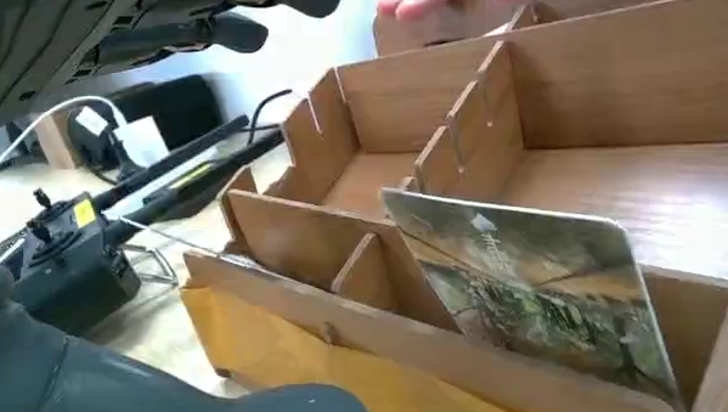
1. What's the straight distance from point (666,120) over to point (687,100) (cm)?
I'd say 1 cm.
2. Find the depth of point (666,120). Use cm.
18 cm from the camera.
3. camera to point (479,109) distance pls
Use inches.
About 8 in from the camera.
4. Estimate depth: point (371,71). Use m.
About 0.25 m.
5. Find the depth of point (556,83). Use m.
About 0.20 m from the camera.
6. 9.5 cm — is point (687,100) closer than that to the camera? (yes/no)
No.
